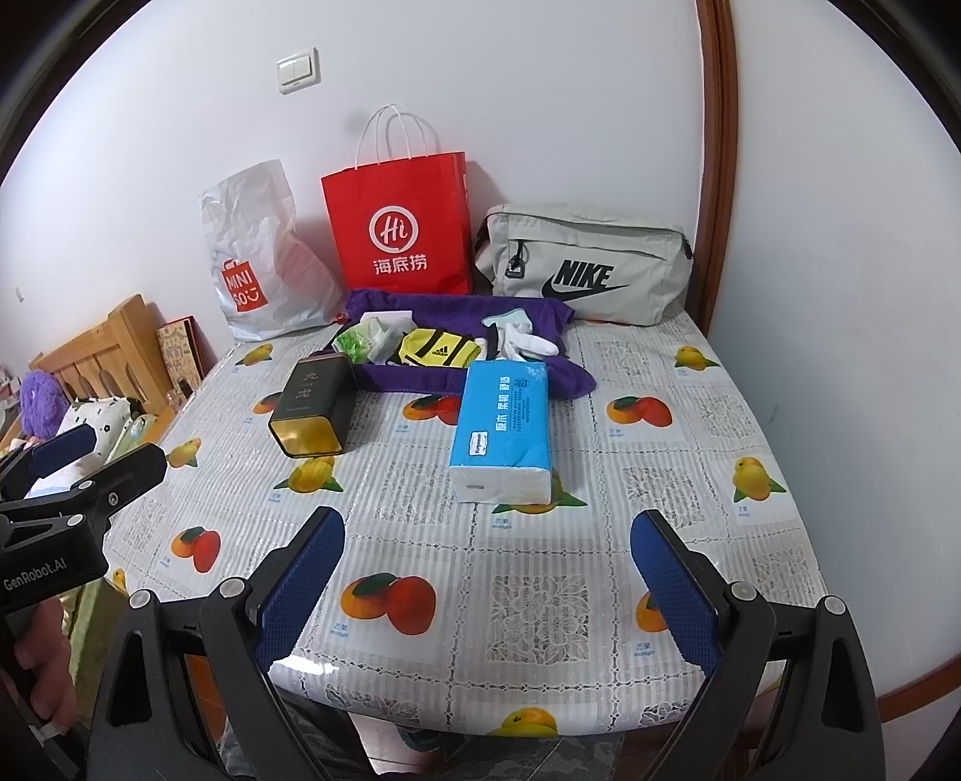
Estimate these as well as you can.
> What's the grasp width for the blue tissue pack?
8 centimetres.
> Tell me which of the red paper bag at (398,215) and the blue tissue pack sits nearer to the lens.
The blue tissue pack.
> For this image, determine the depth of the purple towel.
61 centimetres.
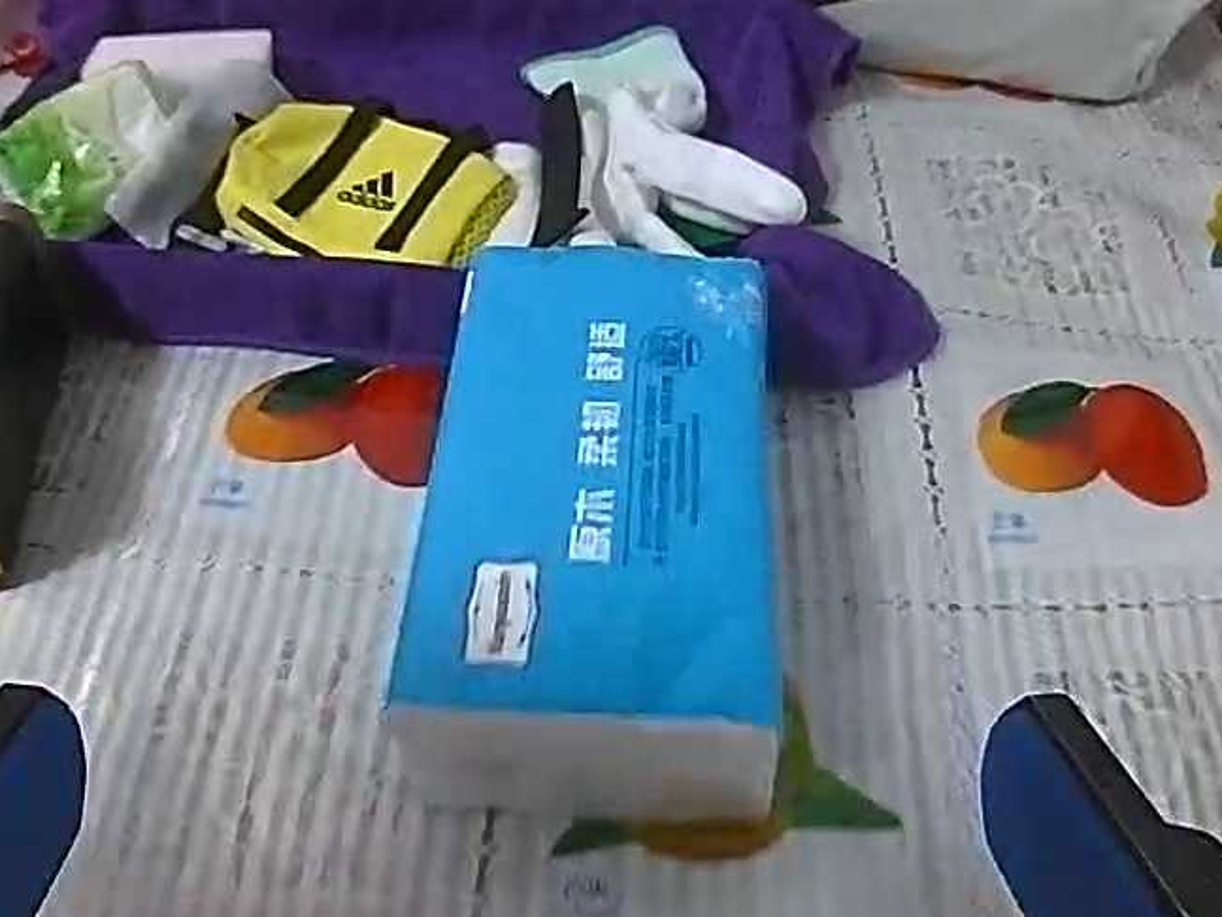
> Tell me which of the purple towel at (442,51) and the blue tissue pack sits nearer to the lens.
The blue tissue pack.
